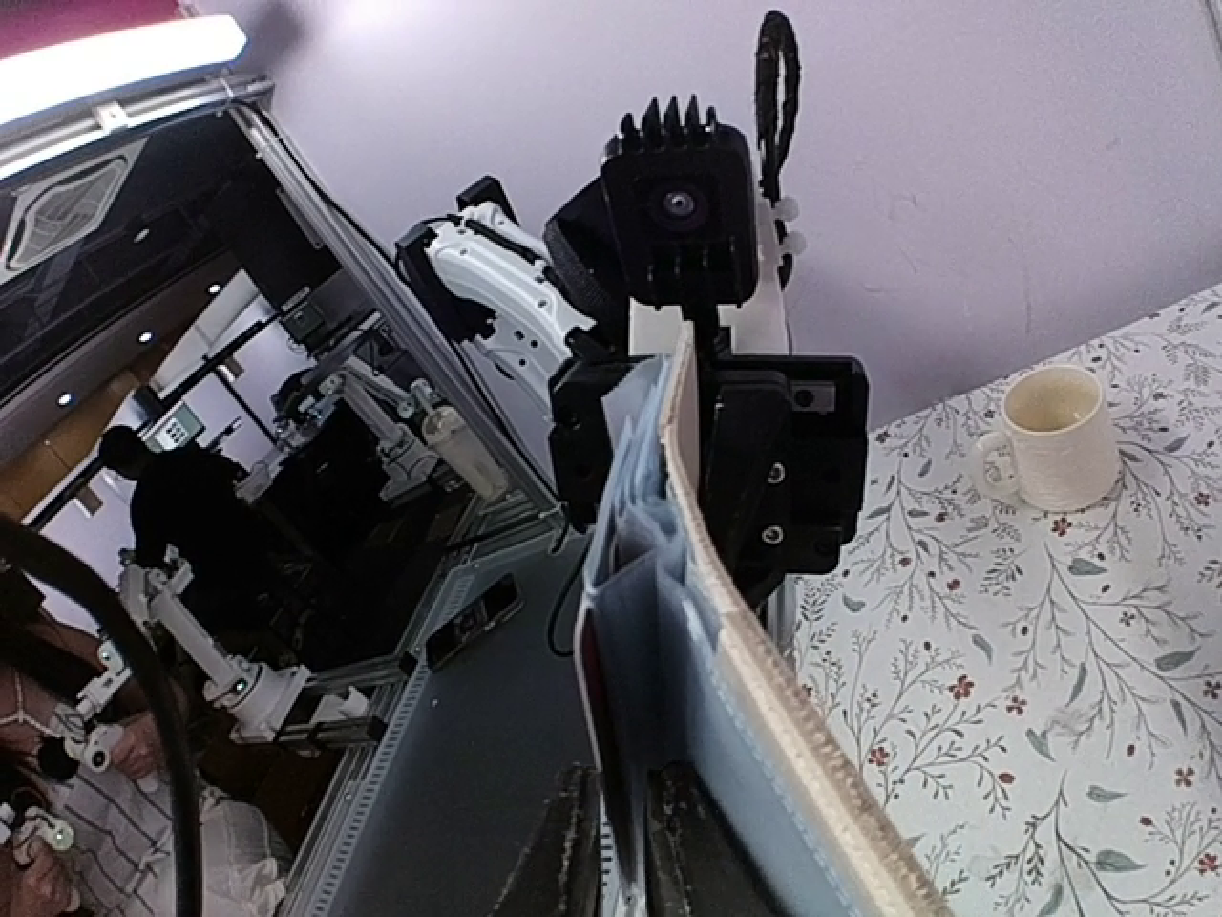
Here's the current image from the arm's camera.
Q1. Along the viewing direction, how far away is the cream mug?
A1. In camera coordinates, the cream mug has a depth of 41.8 cm.

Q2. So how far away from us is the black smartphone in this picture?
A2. The black smartphone appears at a camera distance of 84.6 cm.

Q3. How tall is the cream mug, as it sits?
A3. The cream mug stands 8.7 cm high.

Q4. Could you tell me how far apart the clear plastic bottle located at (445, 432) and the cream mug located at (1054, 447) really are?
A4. A straight line from the clear plastic bottle located at (445, 432) to the cream mug located at (1054, 447) would be 89.8 cm long.

